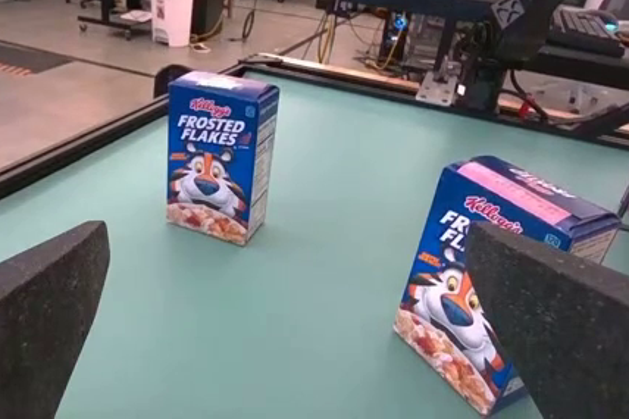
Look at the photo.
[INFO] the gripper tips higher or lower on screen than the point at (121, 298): Higher.
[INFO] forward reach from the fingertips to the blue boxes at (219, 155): 242 mm.
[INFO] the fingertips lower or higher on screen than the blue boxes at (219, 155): Lower.
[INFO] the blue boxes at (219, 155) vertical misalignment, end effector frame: 64 mm down.
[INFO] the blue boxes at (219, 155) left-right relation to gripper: Left.
